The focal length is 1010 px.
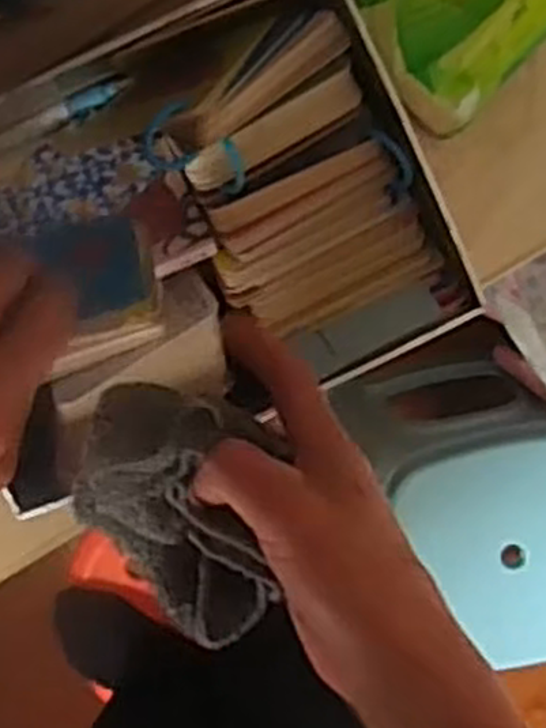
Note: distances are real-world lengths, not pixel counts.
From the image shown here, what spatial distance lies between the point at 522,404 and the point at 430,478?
0.153m

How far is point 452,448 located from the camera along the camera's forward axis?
1.258m

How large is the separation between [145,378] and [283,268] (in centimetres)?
8.6

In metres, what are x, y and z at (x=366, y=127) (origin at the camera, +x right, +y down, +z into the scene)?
(0.044, -0.111, 0.469)

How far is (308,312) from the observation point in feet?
1.609

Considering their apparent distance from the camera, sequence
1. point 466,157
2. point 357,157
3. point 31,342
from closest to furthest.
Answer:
point 31,342 < point 357,157 < point 466,157

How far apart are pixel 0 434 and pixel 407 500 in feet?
3.048

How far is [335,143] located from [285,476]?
175 millimetres

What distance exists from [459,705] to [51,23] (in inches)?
15.13

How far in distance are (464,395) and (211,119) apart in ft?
3.293

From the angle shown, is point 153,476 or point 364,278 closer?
point 153,476

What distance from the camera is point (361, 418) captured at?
1337mm

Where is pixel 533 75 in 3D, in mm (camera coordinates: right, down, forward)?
(141, -157, 549)

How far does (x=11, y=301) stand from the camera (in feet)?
1.217

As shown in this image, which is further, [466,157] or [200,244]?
[466,157]

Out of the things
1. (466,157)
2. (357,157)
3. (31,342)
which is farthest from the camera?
(466,157)

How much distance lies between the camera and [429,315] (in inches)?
18.89

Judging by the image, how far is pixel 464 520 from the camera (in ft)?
4.082

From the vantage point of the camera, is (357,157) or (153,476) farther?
(357,157)

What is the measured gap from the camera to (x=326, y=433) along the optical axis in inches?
15.77

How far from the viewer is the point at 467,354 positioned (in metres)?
1.386

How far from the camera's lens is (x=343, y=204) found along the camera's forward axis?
481 millimetres

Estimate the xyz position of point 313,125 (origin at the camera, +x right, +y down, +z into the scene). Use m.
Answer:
(0.019, -0.111, 0.465)
